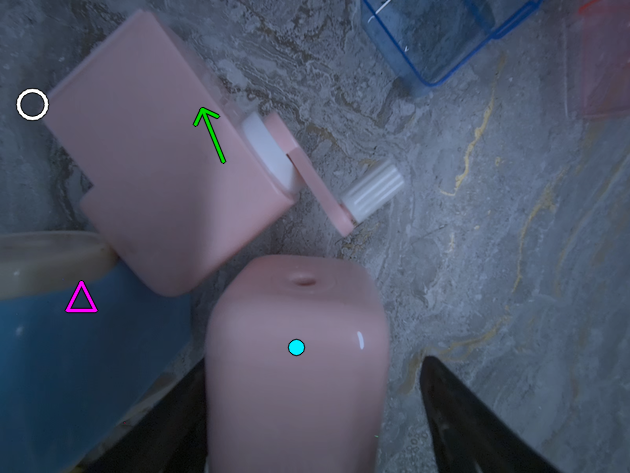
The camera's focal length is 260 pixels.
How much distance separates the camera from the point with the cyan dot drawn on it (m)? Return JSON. {"estimate_m": 0.072}
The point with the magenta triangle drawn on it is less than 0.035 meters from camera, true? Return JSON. {"estimate": false}
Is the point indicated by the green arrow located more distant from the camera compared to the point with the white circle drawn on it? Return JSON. {"estimate": false}
